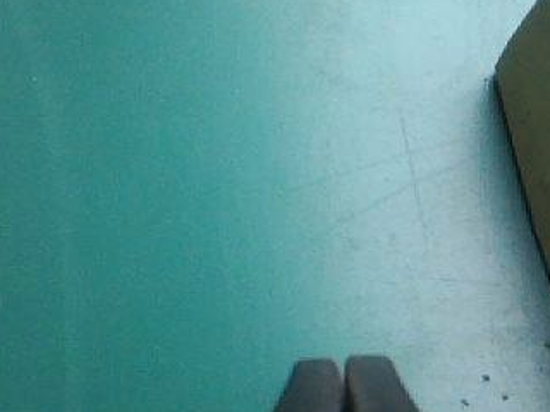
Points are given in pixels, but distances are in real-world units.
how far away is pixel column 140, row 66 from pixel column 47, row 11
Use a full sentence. A straight line from pixel column 47, row 11 to pixel column 140, row 66 would be 0.051 m long.
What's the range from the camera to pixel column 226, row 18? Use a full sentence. From the lens, pixel column 226, row 18 is about 0.385 m away.
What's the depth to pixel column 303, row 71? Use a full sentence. From the viewpoint of this photo, pixel column 303, row 71 is 0.377 m away.
